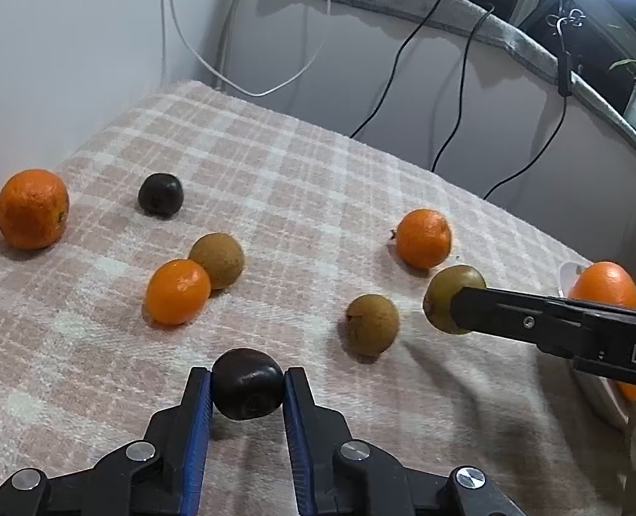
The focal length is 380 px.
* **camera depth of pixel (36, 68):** 13.7 cm
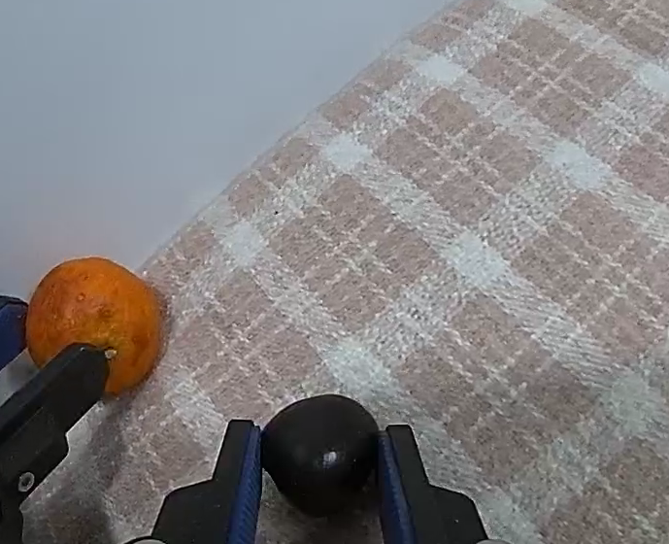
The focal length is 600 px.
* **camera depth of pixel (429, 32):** 18.5 cm
